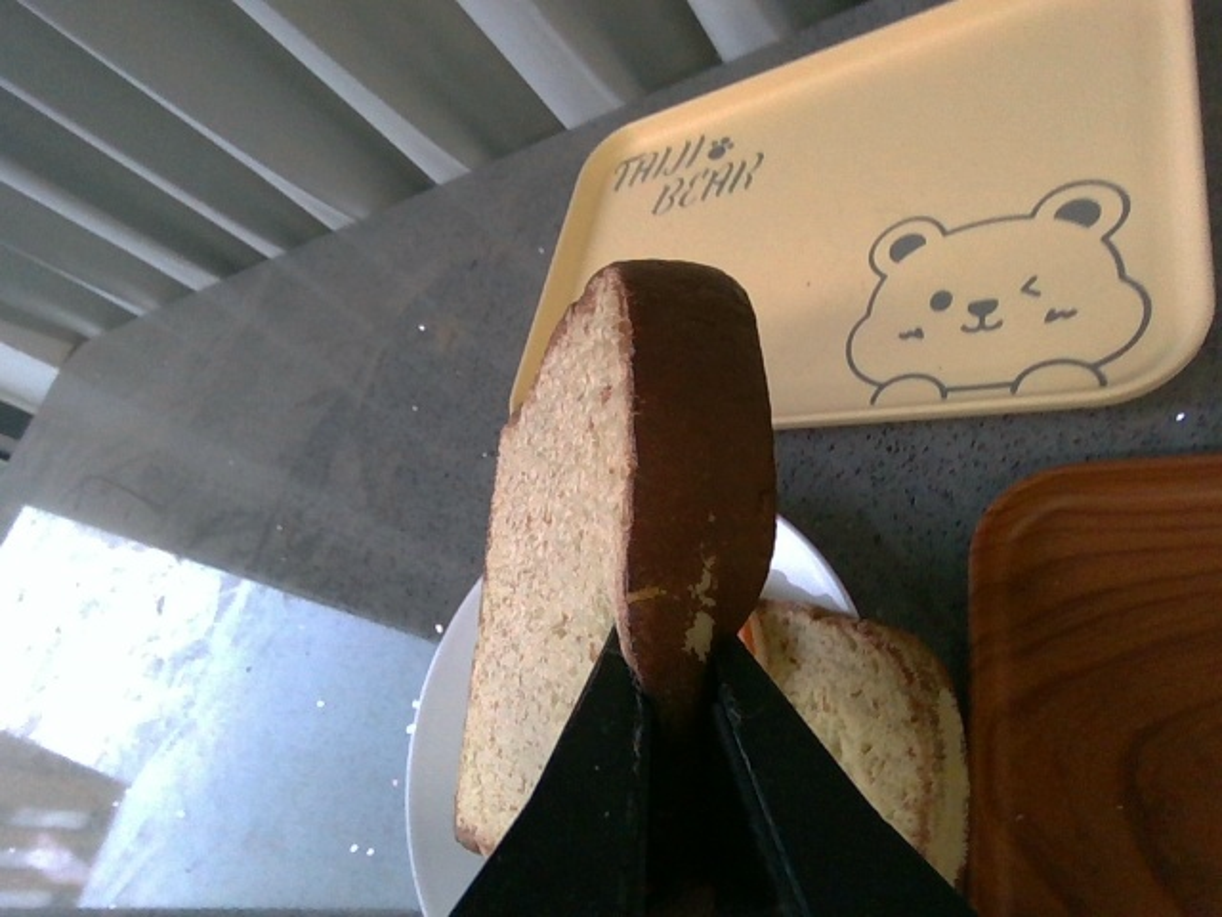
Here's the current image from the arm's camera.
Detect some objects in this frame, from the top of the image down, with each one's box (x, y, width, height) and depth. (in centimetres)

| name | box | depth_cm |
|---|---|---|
| yellow bear tray | [512, 0, 702, 428] | 31.3 |
| brown wooden tray | [968, 457, 254, 460] | 22.4 |
| white plate | [407, 518, 450, 399] | 28.5 |

